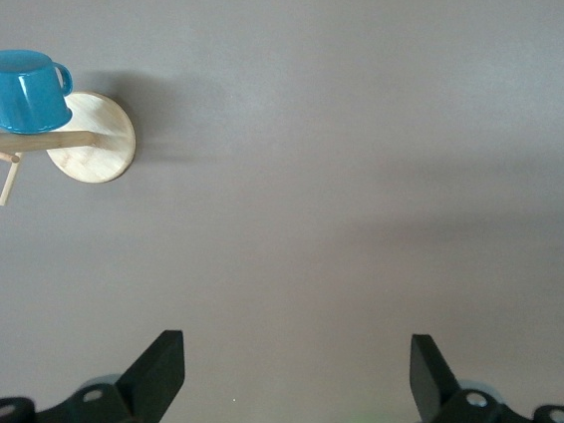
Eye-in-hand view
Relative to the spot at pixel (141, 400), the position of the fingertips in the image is higher.
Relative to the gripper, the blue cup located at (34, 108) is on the left.
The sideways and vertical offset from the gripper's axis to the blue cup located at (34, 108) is 30.2 cm to the left and 15.0 cm up.
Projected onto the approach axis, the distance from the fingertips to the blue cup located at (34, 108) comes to 26.5 cm.
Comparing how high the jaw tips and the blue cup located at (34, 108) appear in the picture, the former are lower.
